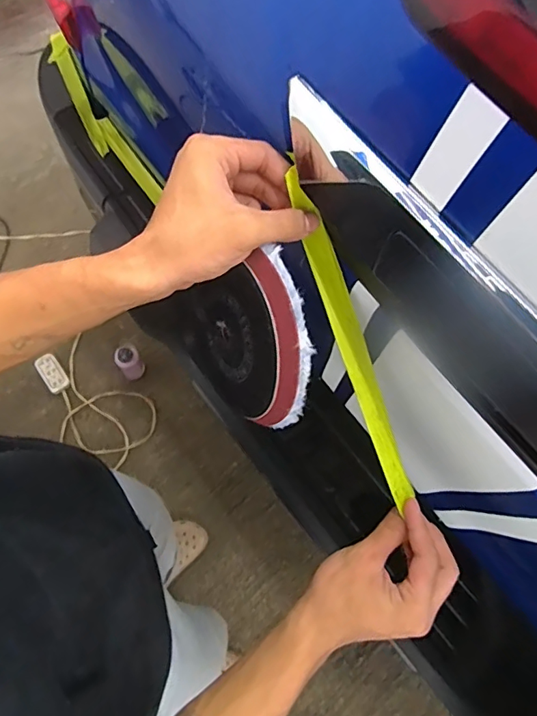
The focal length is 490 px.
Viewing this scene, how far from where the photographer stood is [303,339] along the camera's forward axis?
1.016ft

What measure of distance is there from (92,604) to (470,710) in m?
0.62

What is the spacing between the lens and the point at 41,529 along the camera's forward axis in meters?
0.37

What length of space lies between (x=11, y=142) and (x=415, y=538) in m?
1.90

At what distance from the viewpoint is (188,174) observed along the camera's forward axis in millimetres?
304

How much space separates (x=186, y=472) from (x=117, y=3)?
150.3 centimetres

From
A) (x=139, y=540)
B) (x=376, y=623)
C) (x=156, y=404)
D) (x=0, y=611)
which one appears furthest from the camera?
(x=156, y=404)

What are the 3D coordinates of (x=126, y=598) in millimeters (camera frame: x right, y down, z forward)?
(-138, 235, 482)

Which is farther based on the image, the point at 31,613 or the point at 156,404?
the point at 156,404

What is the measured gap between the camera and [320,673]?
1.23 meters

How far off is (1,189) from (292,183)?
1.78 m

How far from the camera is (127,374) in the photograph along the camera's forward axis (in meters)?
1.46

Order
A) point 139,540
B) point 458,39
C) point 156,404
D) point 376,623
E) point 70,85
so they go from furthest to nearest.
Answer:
point 156,404
point 70,85
point 139,540
point 376,623
point 458,39

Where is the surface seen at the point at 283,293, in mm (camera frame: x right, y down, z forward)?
(9, -41, 310)

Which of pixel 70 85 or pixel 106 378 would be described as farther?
pixel 106 378

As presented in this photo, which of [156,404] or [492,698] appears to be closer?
[492,698]

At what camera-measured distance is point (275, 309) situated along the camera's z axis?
31.0 cm

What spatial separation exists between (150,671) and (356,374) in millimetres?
375

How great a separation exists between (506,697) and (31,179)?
1972mm

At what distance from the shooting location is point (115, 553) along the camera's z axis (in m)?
0.49

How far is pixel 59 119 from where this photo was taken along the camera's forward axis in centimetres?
78.7

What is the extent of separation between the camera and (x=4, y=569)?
306 mm

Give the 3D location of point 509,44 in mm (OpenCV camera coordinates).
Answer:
(96, -125, 197)
